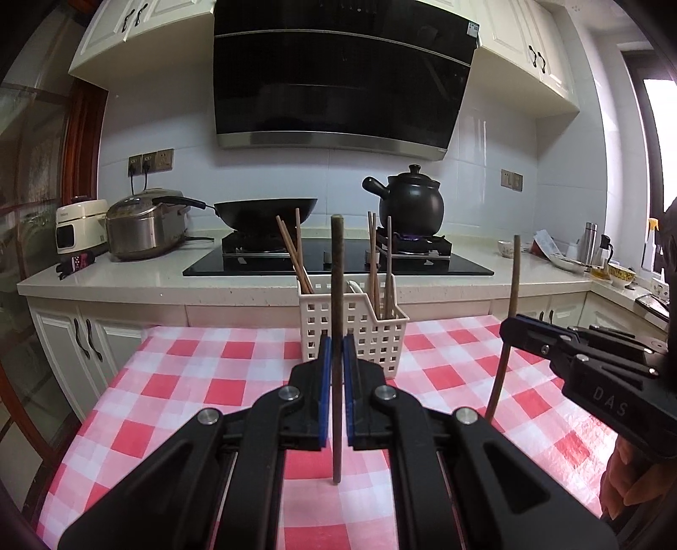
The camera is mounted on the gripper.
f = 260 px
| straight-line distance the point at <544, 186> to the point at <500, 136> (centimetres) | 39.5 |
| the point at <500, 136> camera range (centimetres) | 101.2 |
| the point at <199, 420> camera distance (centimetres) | 6.3 |
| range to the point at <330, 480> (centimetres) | 20.8 |
